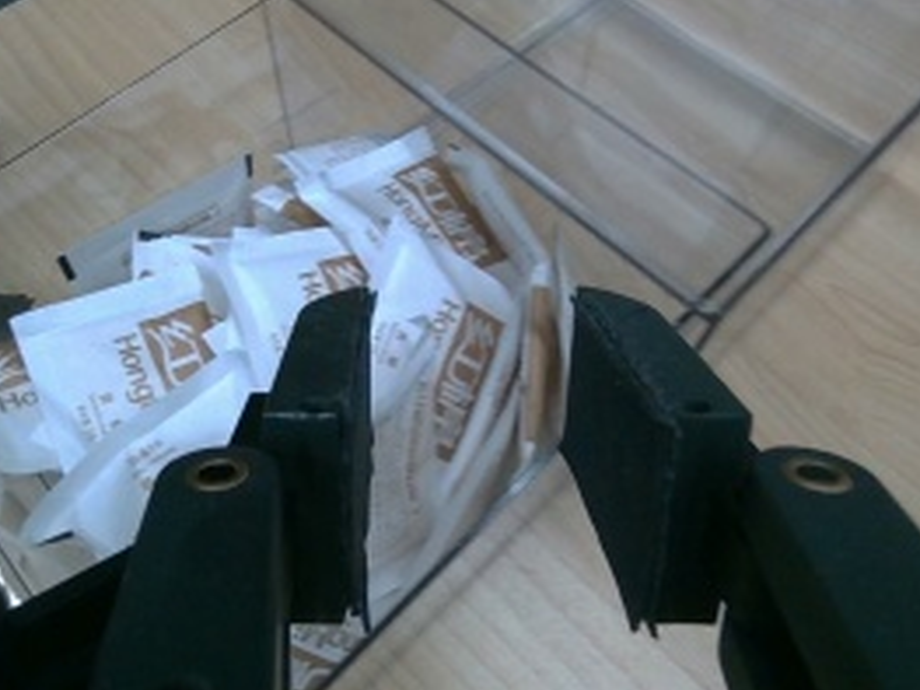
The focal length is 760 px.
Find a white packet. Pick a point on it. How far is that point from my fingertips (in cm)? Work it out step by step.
Where the fingertips would meet: at (468, 344), depth ~ 11.2 cm
White packet: at (113, 345), depth ~ 19.9 cm
Forward = object depth - fingertip depth = 19.9 - 11.2 = 8.7 cm
Right of the fingertips ~ -8.6 cm
Down from the fingertips ~ 0.5 cm
Total distance = sqrt(forward**2 + right**2 + down**2) = sqrt(8.7**2 + (-8.6)**2 + 0.5**2) = 12.2 cm
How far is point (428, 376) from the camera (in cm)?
19.9
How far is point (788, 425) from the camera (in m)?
0.256
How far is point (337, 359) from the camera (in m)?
0.084
